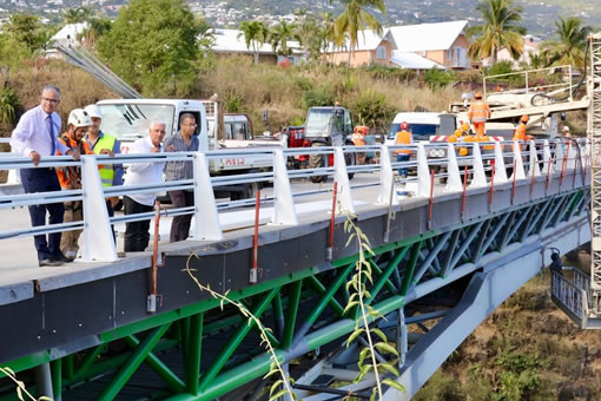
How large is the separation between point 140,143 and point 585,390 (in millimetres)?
28033

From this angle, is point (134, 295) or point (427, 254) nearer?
point (134, 295)

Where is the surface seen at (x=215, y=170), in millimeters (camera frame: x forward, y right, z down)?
(16882, -1574, -554)

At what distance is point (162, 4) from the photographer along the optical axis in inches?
1614

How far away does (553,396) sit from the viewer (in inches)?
1291

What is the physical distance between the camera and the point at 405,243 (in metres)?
11.4

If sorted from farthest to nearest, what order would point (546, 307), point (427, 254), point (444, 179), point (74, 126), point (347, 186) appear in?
1. point (546, 307)
2. point (444, 179)
3. point (427, 254)
4. point (347, 186)
5. point (74, 126)

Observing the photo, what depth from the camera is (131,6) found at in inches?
1617

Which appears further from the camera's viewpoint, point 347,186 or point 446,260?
point 446,260

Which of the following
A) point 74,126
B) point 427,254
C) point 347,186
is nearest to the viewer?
point 74,126

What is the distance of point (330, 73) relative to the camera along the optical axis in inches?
2188

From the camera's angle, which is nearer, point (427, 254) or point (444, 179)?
point (427, 254)

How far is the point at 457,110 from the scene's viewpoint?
29423mm

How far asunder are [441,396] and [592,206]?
12.2 m

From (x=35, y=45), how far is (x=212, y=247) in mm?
43078

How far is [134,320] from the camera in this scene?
239 inches

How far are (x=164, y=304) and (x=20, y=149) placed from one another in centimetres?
208

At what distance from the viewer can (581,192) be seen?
83.7 feet

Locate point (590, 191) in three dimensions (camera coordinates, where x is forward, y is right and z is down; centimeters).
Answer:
(2321, 710, -20)

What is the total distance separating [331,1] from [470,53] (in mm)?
19561

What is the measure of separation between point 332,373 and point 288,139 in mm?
14487

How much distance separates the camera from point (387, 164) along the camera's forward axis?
11.1 m

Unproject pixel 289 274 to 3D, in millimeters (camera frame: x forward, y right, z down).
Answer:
(8402, -103, 674)
